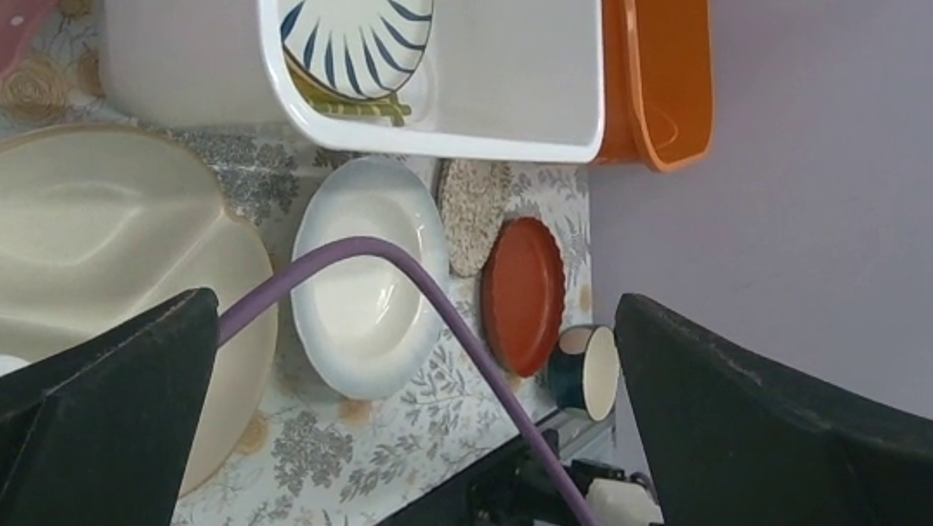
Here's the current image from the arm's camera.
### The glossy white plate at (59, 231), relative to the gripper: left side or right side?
left

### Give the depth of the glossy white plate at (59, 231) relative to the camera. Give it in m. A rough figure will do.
0.35

